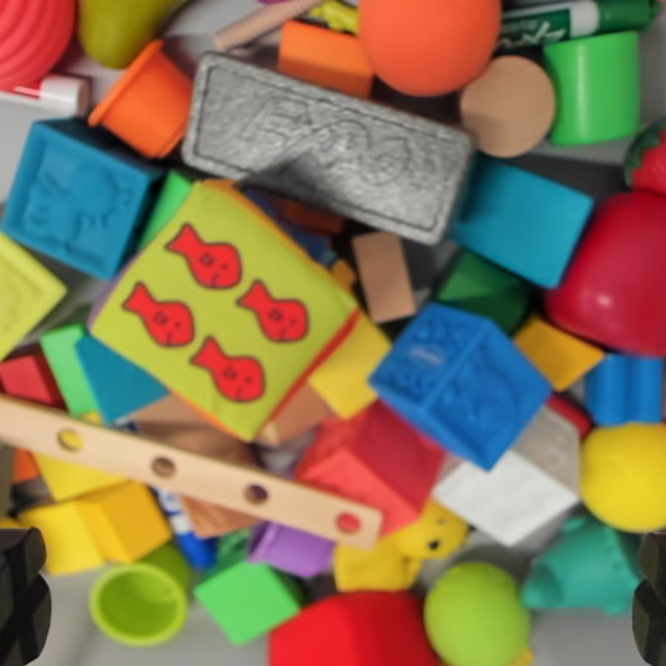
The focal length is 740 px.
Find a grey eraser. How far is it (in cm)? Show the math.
Location: (327, 147)
Edge pixels: (192, 105), (462, 193)
Apparent size = sqrt((462 - 192)^2 + (193 - 105)^2) = 284 px
True size ≈ 12.7 cm
Depth = focal length * true size / apparent size = 740 * 12.7 / 284 = 33.1 cm
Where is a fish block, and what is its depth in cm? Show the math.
Location: (224, 302)
Edge pixels: (145, 247), (306, 376)
Apparent size = sqrt((306 - 145)^2 + (376 - 247)^2) = 206 px
True size ≈ 8.0 cm
Depth = focal length * true size / apparent size = 740 * 8.0 / 206 = 28.7 cm
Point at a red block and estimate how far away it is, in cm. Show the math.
Location: (359, 654)
Edge pixels: (268, 647), (431, 647)
Apparent size = 431 - 268 = 163 px
True size ≈ 9.7 cm
Depth = focal length * true size / apparent size = 740 * 9.7 / 163 = 44.0 cm
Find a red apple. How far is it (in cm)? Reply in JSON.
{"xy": [632, 272], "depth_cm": 34.0}
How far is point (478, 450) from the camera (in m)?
0.35
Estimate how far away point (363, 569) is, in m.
0.43
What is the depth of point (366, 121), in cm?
32.2
